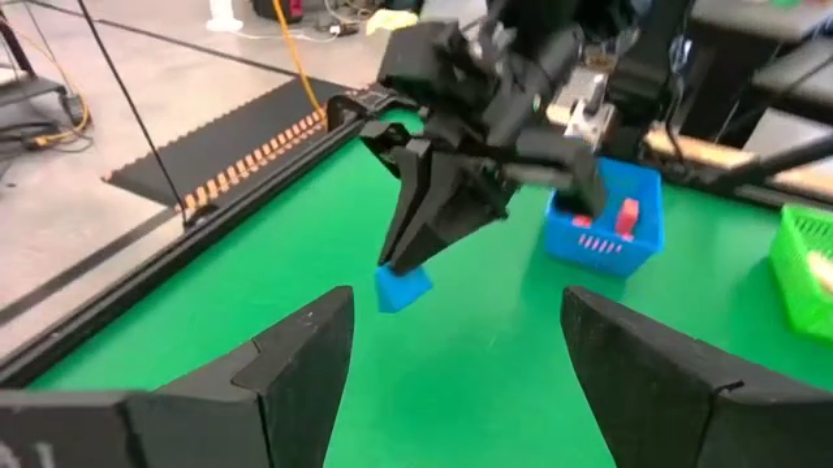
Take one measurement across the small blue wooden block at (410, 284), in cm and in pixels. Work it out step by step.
Actual span ≈ 3.7 cm
Edge pixels: (376, 291), (430, 280)
Span in pixels = √((430 − 376)² + (291 − 280)²) = 55 px
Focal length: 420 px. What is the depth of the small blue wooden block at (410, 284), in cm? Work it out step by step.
Depth = focal length × actual span ÷ span in pixels = 420 × 3.7 ÷ 55 = 28.3 cm
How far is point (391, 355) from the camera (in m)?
0.348
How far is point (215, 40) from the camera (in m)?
3.272
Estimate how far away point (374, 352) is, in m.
0.348
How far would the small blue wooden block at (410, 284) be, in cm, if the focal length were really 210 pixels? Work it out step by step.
Depth = focal length × actual span ÷ span in pixels = 210 × 3.7 ÷ 55 = 14.1 cm
